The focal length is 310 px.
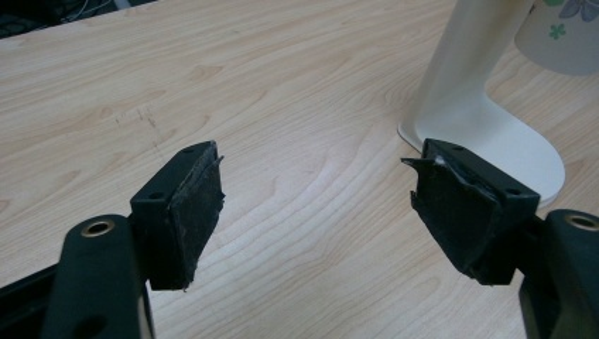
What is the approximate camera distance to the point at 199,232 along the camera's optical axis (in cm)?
8.9

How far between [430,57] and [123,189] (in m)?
0.352

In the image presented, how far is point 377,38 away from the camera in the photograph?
382 mm

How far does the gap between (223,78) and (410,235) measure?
0.786ft

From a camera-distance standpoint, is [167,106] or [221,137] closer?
[221,137]

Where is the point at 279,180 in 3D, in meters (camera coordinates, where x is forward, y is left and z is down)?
(0.252, 0.017, 0.008)

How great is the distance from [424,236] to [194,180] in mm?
192

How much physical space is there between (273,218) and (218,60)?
20.8 cm

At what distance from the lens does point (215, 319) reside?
0.620 ft

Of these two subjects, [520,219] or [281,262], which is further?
[281,262]

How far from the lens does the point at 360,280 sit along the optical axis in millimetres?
207

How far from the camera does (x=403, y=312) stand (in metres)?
0.196

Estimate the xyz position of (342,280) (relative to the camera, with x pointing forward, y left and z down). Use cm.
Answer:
(20.6, -2.9, 7.5)

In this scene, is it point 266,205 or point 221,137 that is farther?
point 221,137

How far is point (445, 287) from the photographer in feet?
0.675

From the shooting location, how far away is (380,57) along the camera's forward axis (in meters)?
0.359

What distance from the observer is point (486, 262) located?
0.077m
